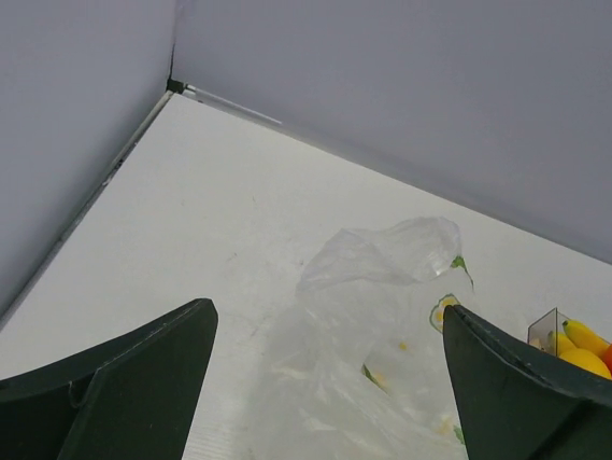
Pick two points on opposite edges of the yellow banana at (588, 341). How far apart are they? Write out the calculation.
Actual size: about 7.6 cm
Opposite edges: (563, 322), (603, 352)
Size in the image = sqrt((603 - 563)^2 + (352 - 322)^2) = 50 px
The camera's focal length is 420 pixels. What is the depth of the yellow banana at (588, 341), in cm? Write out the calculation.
Distance = focal length * actual size / size in the image = 420 * 7.6 / 50 = 63.8 cm
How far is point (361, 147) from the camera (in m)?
0.84
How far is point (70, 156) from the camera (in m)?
0.52
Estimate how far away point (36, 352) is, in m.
0.43
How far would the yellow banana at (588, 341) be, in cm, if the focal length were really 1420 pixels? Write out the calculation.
Distance = focal length * actual size / size in the image = 1420 * 7.6 / 50 = 215.8 cm
